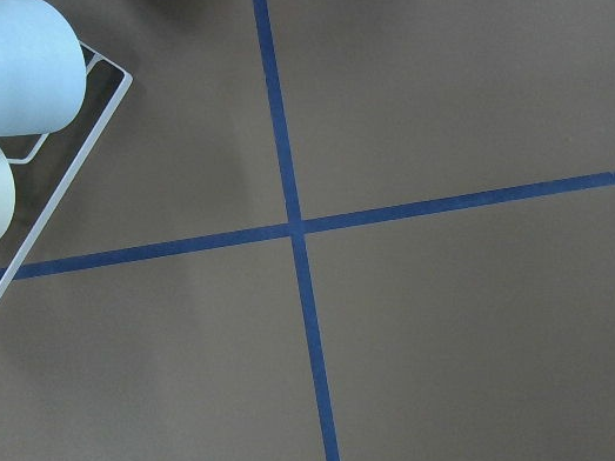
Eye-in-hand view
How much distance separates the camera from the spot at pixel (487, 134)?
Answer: 39.7 cm
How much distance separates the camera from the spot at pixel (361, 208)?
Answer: 40.1 cm
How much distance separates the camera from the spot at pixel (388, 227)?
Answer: 40.2 cm
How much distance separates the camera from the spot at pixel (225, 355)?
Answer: 40.8 cm
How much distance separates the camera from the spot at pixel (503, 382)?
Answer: 41.2 cm
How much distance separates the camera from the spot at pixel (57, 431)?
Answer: 41.1 cm
